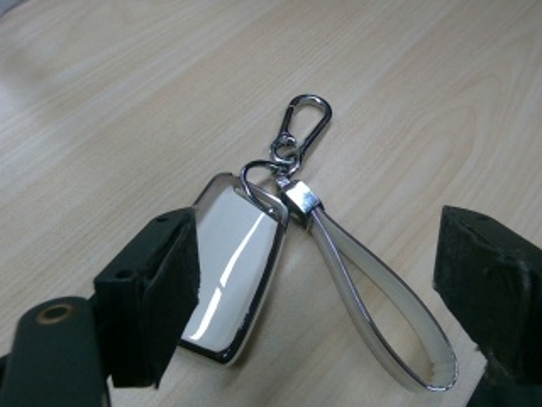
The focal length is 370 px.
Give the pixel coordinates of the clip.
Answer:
(304, 122)

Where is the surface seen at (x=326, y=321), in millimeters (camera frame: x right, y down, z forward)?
(21, 44, 136)

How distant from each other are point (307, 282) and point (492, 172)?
4.04 inches

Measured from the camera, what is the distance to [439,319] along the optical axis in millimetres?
136

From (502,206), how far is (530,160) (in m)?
0.033

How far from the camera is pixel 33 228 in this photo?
6.10 inches

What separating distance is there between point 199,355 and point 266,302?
0.031 m

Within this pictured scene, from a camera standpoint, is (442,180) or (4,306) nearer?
(4,306)

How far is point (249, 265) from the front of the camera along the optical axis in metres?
0.137

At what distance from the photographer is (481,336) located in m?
0.078

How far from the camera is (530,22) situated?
0.712 ft

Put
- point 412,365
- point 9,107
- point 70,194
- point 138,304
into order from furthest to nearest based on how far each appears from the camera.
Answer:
point 9,107, point 70,194, point 412,365, point 138,304

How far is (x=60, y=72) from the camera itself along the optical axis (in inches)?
7.73

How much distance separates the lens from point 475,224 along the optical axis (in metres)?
0.083

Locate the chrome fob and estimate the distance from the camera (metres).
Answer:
(234, 262), 0.138 metres

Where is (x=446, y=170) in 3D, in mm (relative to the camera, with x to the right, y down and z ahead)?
(82, -15, 167)

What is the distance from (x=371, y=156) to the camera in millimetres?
170

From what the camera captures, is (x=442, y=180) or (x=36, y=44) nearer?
(x=442, y=180)
